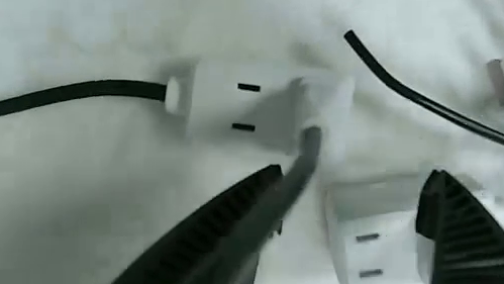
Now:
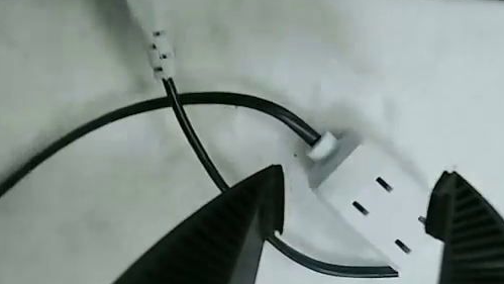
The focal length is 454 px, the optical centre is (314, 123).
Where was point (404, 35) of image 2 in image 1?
out of view
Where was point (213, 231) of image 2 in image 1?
on the gripper
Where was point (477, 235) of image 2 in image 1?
on the gripper
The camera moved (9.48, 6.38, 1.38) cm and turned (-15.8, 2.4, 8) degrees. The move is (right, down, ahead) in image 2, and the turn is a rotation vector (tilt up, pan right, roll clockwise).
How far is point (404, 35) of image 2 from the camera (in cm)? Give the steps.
Same point in image 1: out of view, so can't triangulate
Depth ~ 17.1 cm
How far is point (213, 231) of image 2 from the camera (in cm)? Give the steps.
Same point in image 1: it moves with the camera, so can't triangulate
Depth ~ 10.5 cm
